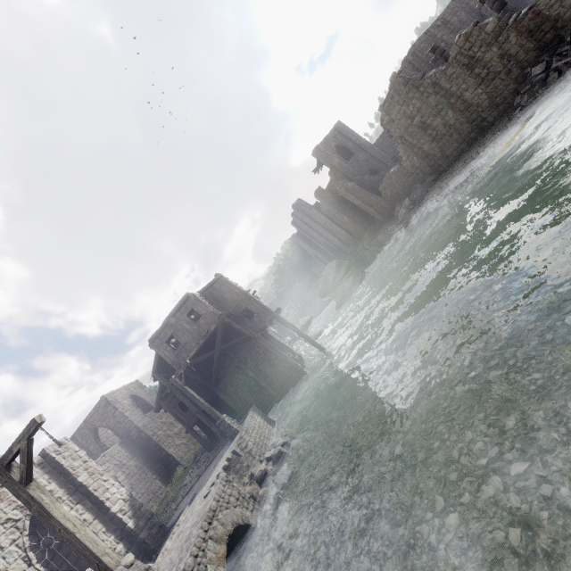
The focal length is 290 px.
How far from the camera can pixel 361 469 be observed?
6762 millimetres

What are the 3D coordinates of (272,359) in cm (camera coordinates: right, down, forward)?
(-99, 568, 2178)

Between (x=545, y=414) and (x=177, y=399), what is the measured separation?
25.1 metres

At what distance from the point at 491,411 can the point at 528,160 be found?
11718mm

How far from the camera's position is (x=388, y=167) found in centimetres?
3522

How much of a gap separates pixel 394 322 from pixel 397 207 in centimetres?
2080

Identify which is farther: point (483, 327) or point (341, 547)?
point (483, 327)

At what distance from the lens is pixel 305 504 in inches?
303

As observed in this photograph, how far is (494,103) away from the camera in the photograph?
55.4 feet

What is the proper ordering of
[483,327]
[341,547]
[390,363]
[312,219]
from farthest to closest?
1. [312,219]
2. [390,363]
3. [483,327]
4. [341,547]

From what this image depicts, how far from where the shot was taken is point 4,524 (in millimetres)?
9883

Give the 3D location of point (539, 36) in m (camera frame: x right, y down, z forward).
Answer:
(11.93, -11.72, 13.42)

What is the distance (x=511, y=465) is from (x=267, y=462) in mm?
9484

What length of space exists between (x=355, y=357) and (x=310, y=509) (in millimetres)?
7314

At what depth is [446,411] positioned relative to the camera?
19.1ft

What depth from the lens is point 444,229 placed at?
15.8m

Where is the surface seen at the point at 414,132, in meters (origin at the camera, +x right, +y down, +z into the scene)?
(9.92, -11.77, 21.97)

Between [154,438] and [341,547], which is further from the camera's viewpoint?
[154,438]

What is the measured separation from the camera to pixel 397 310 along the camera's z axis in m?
13.4

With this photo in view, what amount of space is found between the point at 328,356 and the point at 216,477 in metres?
9.62

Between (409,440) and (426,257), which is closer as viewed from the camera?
(409,440)

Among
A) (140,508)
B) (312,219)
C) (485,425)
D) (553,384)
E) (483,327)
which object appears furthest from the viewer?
(312,219)

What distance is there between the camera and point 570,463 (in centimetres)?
342
